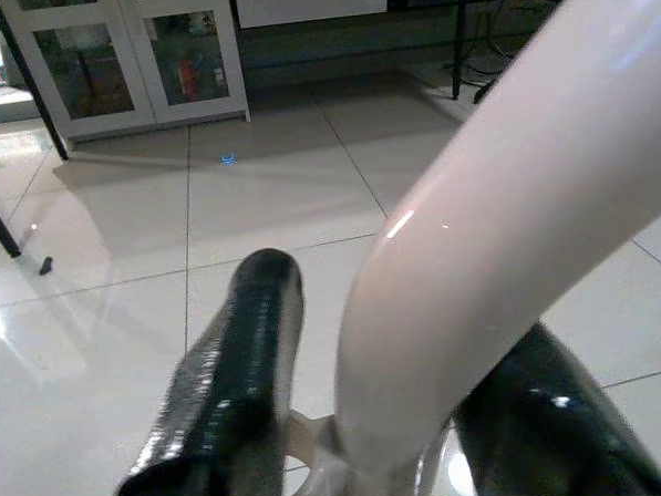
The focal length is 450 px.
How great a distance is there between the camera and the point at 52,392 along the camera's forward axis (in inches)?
33.57

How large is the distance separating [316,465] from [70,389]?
951mm

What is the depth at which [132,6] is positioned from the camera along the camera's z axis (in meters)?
1.383

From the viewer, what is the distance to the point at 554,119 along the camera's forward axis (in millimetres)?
66

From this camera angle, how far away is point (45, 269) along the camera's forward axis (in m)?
1.119

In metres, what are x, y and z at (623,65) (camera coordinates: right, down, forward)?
(0.040, -0.025, 0.061)

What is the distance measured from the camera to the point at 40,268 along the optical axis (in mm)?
1125

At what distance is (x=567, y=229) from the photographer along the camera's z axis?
0.074 meters

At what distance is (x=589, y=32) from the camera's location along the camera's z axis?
61 millimetres

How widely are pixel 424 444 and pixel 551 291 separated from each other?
3.4cm

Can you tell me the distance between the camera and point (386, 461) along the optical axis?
0.075 metres

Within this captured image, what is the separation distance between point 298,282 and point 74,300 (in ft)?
3.628

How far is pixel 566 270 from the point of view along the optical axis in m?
0.077

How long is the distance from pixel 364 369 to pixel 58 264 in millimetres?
1277

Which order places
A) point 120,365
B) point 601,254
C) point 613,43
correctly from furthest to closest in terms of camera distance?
1. point 120,365
2. point 601,254
3. point 613,43

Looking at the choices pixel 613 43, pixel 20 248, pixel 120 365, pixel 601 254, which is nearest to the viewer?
pixel 613 43

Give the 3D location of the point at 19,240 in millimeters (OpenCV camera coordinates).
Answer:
(-854, -20, 1221)

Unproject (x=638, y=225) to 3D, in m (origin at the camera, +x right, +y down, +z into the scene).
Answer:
(0.053, -0.004, 0.078)

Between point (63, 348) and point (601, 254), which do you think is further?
point (63, 348)

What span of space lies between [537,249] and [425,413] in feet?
0.106

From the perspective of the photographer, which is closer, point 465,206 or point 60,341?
point 465,206
